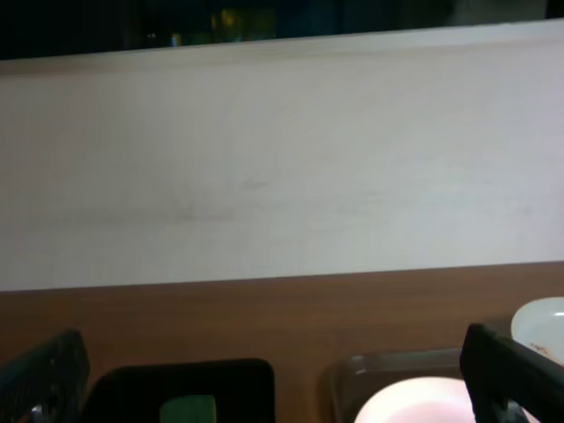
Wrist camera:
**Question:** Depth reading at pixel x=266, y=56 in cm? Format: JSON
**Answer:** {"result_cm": 56.0}

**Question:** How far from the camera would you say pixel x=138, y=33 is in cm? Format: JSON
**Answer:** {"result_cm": 61.8}

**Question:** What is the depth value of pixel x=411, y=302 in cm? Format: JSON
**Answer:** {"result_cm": 56.8}

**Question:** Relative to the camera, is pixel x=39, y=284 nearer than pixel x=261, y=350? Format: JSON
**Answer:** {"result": false}

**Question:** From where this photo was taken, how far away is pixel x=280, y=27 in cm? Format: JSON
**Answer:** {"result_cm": 60.1}

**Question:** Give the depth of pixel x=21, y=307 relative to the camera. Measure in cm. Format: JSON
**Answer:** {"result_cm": 62.6}

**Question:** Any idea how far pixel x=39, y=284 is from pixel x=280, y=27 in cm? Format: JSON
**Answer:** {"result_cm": 61.4}

